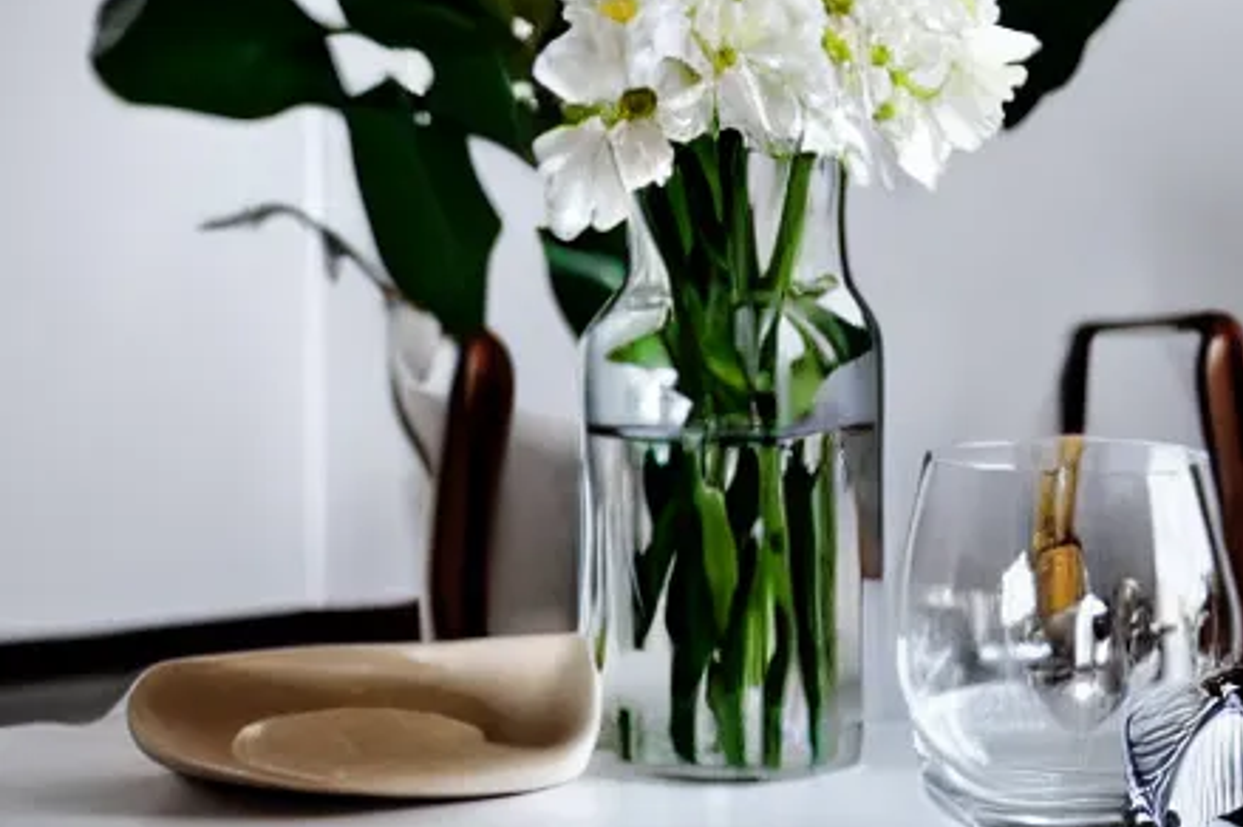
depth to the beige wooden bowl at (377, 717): 108.8 cm
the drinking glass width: 9.9 cm
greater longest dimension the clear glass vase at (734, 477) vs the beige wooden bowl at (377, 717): the clear glass vase
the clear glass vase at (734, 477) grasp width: 7.7 cm
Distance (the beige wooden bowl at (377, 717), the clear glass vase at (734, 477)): 11.6 cm
